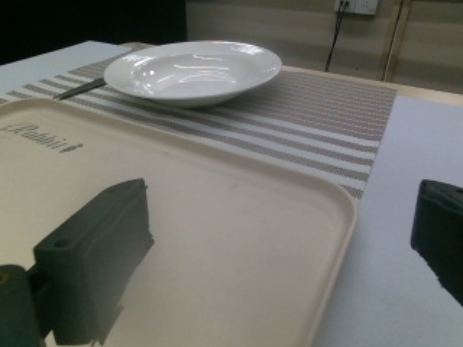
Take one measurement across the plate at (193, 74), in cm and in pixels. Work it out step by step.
Physical size ≈ 19.5 cm
Edge pixels: (106, 80), (279, 68)
Size in the image = sqrt((279 - 106)^2 + (80 - 68)^2) = 173 px
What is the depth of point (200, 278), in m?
0.18
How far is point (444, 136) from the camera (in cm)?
30.6
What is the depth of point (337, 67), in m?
1.43
